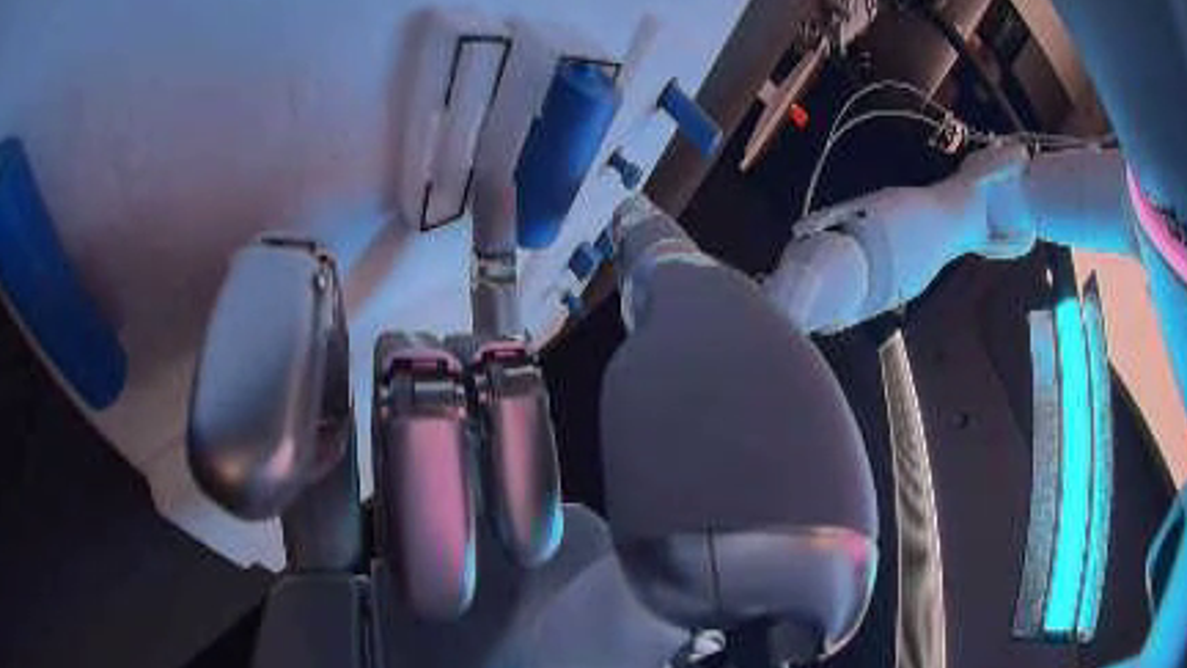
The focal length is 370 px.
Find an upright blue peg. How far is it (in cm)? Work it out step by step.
Pixel: (567, 149)
Edges: (526, 138), (592, 165)
Apparent span = √((592 - 526)² + (165 - 138)²) = 71 px
Real span ≈ 2.5 cm
Distance = focal length · real span / apparent span = 370 · 2.5 / 71 = 13.0 cm
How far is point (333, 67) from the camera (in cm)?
7.0
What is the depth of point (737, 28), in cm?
26.9
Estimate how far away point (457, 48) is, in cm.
8.0
